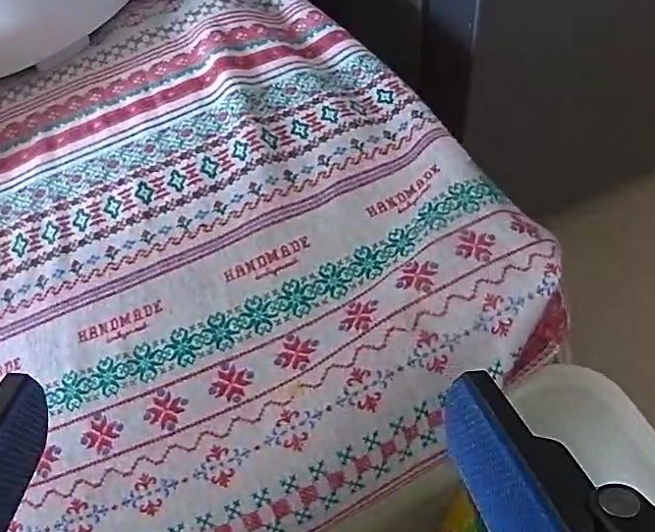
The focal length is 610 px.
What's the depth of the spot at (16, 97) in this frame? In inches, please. 13.8
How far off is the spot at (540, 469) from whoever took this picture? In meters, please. 0.087
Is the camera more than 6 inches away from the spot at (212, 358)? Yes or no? Yes.
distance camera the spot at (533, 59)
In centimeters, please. 42.9
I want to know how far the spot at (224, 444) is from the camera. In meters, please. 0.221
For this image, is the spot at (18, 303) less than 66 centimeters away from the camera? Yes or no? Yes.
